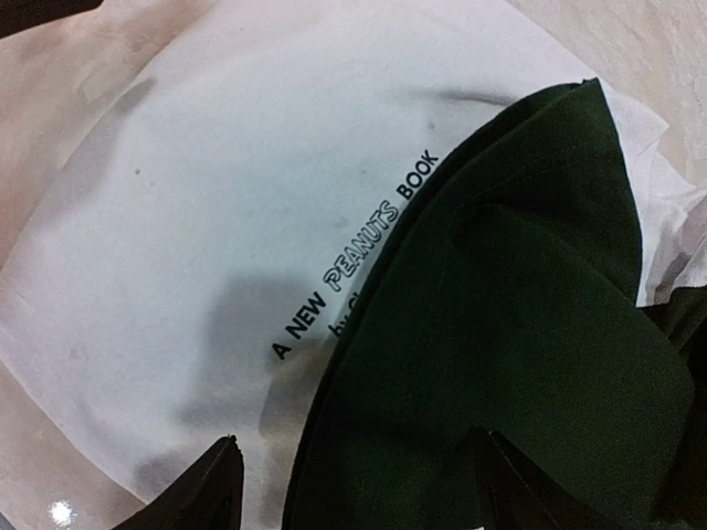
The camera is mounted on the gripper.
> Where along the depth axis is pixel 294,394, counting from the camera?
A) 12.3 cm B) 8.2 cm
A)
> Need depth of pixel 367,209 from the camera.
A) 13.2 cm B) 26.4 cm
A)
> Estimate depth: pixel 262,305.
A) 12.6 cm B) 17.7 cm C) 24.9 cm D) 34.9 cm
A)
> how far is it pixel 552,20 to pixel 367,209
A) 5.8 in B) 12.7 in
A)
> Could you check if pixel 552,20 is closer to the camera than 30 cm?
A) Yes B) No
A)
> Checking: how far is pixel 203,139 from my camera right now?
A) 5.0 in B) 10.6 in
A)
